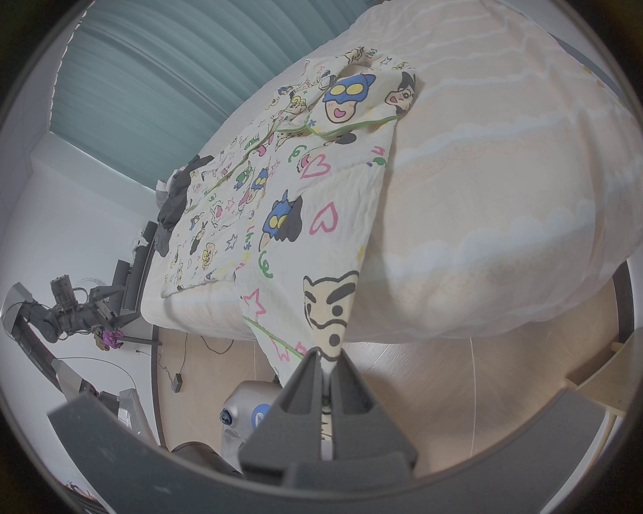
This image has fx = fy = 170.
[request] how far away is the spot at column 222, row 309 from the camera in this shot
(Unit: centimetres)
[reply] Roughly 19.5 centimetres.
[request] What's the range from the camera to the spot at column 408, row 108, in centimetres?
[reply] The spot at column 408, row 108 sits about 11.6 centimetres away.
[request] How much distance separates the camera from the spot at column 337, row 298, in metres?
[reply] Roughly 0.076 metres from the viewpoint.
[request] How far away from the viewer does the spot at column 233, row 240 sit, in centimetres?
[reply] It's roughly 18.7 centimetres from the lens.
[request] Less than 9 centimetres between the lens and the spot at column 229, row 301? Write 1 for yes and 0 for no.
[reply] 0
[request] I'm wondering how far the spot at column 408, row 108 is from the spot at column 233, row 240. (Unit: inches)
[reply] Looks like 8.9 inches.
